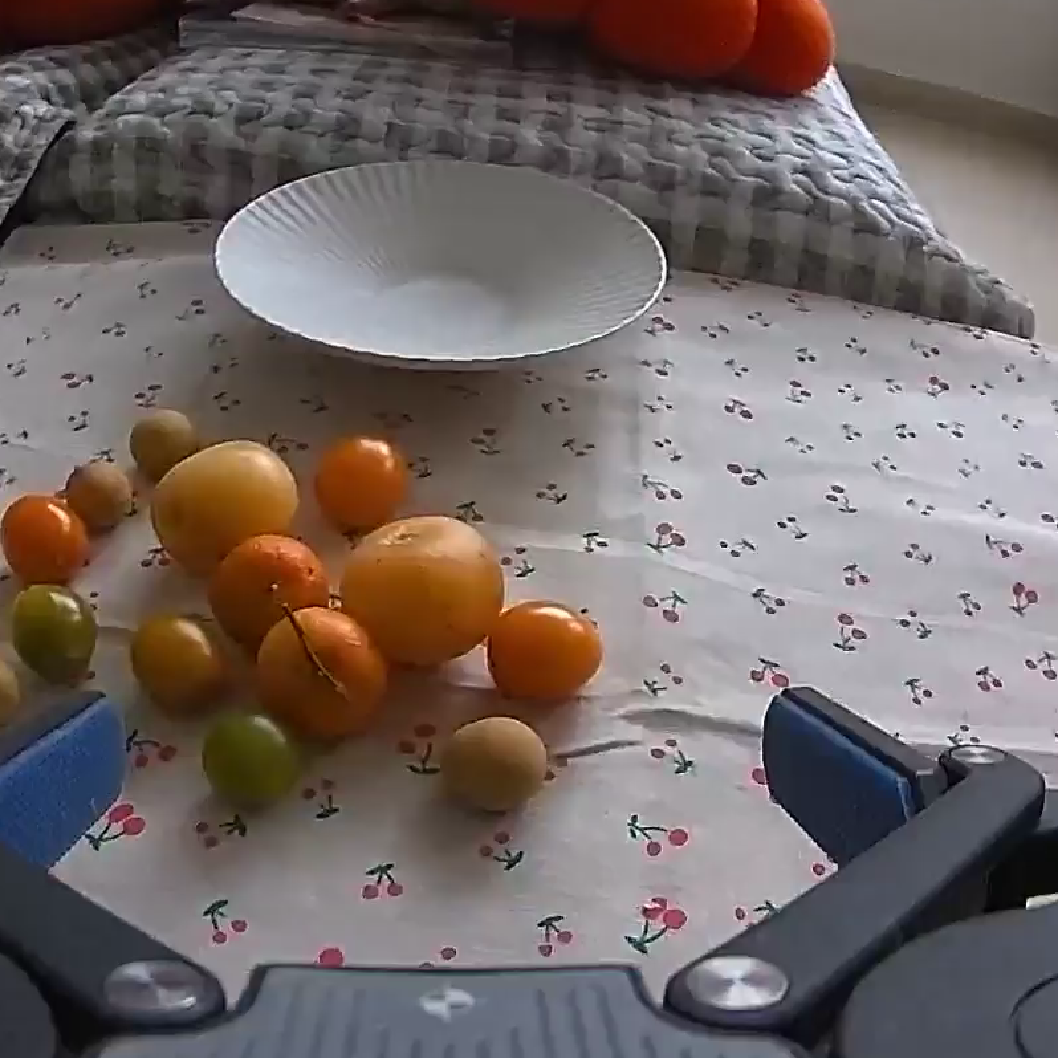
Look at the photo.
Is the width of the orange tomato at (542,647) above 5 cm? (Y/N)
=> N
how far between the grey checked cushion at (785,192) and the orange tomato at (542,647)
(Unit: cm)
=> 35.3
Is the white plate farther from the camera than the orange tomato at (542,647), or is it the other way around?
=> white plate
